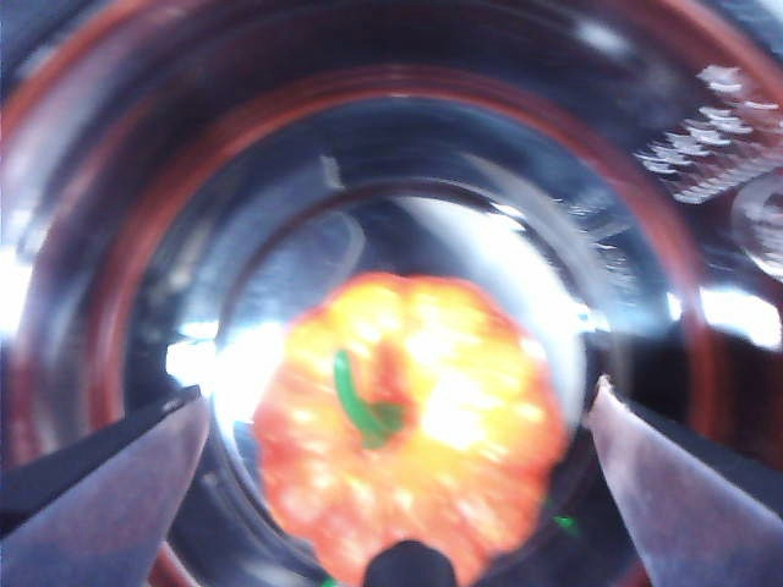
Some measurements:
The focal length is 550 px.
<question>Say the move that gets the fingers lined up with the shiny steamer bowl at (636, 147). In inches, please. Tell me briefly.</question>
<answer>You'd go 2.6 inches right and 2.1 inches up.</answer>
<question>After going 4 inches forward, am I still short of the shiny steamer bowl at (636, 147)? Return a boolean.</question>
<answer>false</answer>
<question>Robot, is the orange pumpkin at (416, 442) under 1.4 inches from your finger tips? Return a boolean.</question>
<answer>true</answer>
